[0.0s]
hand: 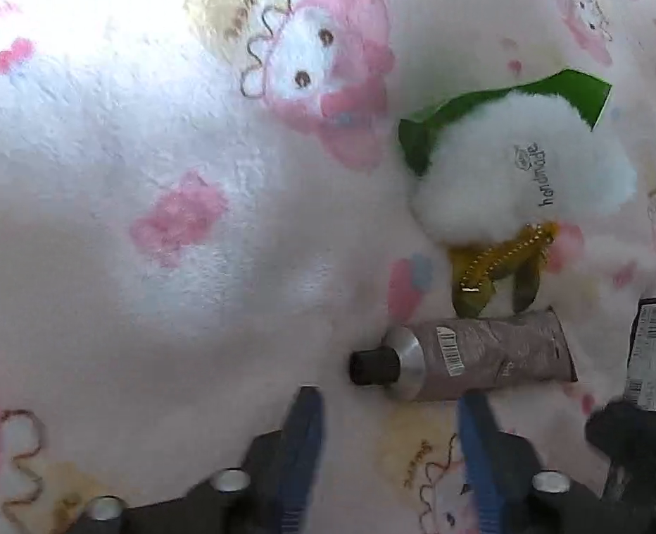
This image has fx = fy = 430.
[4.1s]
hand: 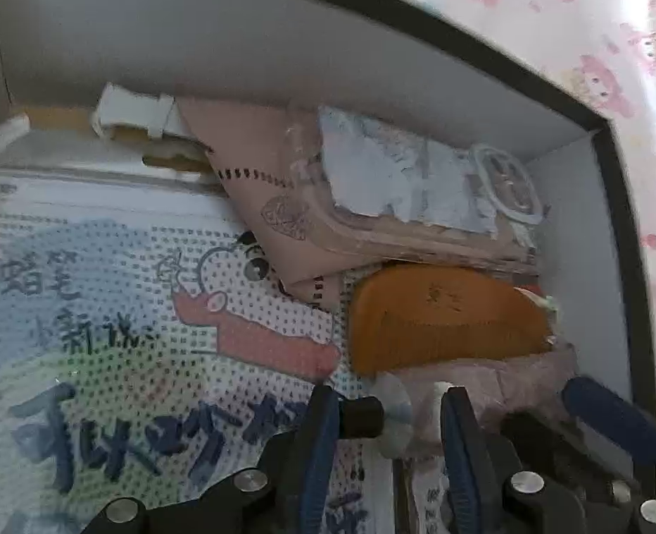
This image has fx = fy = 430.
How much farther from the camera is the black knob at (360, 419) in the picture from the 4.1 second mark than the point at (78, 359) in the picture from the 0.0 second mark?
35 mm
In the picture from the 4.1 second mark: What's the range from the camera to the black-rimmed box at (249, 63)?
150 mm
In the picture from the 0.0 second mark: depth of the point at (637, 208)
279 mm
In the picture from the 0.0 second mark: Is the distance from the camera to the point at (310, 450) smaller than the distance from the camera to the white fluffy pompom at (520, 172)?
yes
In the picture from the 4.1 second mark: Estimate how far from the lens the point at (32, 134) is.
128 mm
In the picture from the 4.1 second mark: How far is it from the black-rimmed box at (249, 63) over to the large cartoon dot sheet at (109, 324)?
104 mm
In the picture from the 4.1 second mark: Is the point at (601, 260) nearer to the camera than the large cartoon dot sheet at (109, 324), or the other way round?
the large cartoon dot sheet at (109, 324)
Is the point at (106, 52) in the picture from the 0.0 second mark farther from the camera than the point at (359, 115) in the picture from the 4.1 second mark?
no
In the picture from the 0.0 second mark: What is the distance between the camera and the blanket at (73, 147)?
103 mm
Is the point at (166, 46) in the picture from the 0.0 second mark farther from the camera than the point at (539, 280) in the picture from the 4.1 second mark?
no
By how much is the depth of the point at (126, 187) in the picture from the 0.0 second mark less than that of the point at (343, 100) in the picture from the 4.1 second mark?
64 mm
